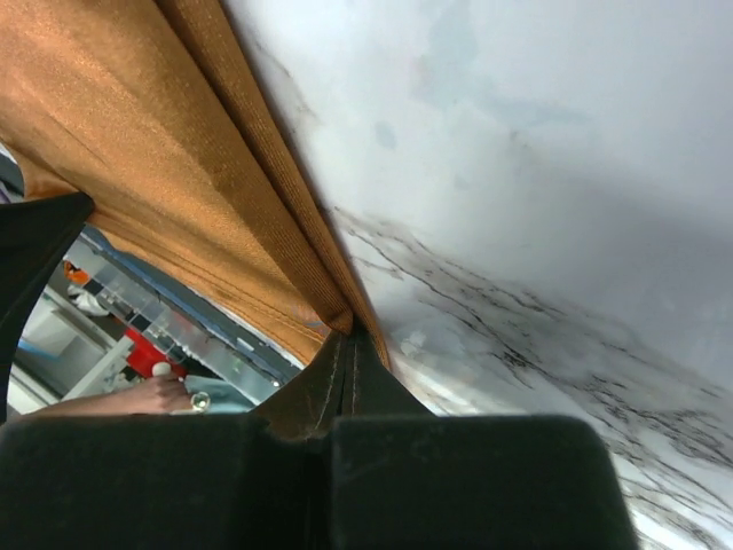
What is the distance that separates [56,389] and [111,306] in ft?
4.950

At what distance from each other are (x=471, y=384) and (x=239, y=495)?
0.106 metres

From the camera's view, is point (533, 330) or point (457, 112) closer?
point (457, 112)

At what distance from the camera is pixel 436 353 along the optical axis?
0.128 metres

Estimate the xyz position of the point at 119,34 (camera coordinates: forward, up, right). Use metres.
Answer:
(0.083, 0.045, -0.047)

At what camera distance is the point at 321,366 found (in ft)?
0.350

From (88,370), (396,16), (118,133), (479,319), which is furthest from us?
(88,370)

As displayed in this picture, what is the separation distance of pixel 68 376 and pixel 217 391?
1.422m

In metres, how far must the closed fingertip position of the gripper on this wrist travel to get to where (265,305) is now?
0.061

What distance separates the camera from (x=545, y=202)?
62mm

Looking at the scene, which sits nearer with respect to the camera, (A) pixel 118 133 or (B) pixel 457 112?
(B) pixel 457 112

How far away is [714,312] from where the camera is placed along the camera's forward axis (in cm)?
5.9

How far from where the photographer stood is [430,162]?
69mm

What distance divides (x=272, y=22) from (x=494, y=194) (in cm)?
4.1

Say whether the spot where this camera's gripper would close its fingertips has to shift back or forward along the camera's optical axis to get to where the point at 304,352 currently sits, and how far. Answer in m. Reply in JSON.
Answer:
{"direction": "forward", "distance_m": 0.065}

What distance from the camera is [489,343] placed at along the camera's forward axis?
0.343 feet

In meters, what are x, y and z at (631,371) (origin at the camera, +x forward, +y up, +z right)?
(0.080, -0.017, 0.047)

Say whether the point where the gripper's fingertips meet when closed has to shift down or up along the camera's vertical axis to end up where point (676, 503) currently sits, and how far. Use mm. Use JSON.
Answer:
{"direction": "down", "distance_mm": 38}

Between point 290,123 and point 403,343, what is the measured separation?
3.06 inches

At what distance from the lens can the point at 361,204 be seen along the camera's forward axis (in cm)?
9.0

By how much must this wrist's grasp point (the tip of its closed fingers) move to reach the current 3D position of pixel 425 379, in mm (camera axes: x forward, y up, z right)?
(4, -15, 25)

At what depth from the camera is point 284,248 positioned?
11.2 cm

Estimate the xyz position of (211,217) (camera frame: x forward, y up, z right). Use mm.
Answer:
(137, 18, -48)

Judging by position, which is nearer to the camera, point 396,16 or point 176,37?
point 396,16

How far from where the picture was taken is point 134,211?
20.3 centimetres

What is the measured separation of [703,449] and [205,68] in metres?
0.118

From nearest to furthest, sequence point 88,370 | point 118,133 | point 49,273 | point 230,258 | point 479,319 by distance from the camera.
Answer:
point 479,319 → point 118,133 → point 230,258 → point 49,273 → point 88,370
